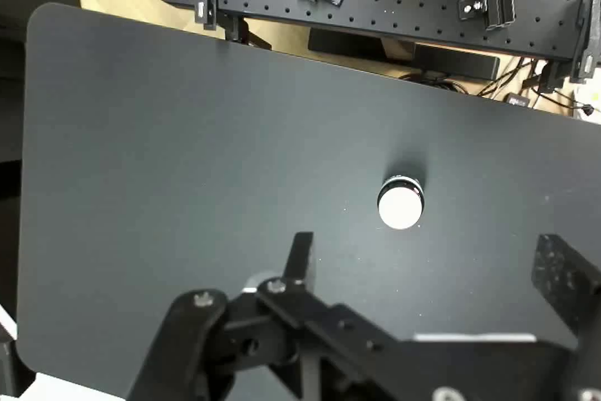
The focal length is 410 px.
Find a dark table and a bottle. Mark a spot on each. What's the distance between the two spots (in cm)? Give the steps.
Dark table: pixel (187, 140), depth ≈ 66.4 cm
Bottle: pixel (400, 208), depth ≈ 52.7 cm
Difference across the image ≈ 34.8 cm
Depth difference = 66.4 − 52.7 = 13.7 cm
Distance = √(difference across the image² + depth difference²) = √(34.8² + 13.7²) = 37.4 cm
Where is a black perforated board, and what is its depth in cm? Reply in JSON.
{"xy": [415, 17], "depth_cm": 56.4}
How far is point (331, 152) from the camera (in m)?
0.638
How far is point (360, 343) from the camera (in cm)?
8.6
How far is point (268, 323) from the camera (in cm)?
11.0
